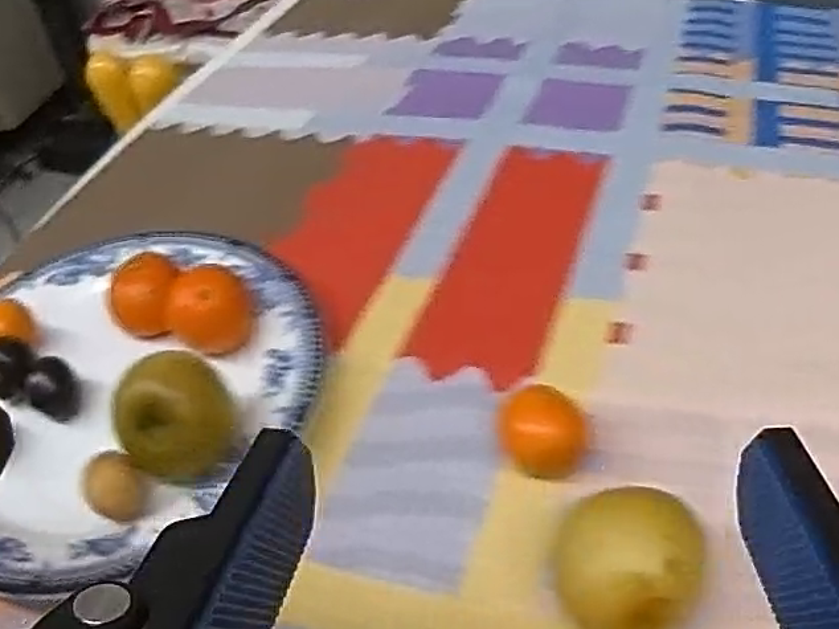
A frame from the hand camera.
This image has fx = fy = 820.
Is the part of the blue-and-white plate near (283, 378) lost if only the left half of the frame is kept? no
Measured horizontally, which is nearer the right border of the photo: the green apple near (171, 413) or the lone mandarin near (541, 431)? the lone mandarin
If the small brown fruit near (114, 483) and the yellow pear near (630, 563) swapped places, on which side of the small brown fruit near (114, 483) would the yellow pear near (630, 563) then be in the image, right or left? left
Which side of the yellow pear near (630, 563), right or left as the camera sees it, would you poke so that it slides farther from the small brown fruit near (114, 483)? left
Cutting a strip off one side of this photo to lose the green apple near (171, 413) but keep the lone mandarin near (541, 431), which side should I cut, right or left? left
Which side of the frame should the arm head for if it wants to avoid the blue-and-white plate near (283, 378): left or right? right
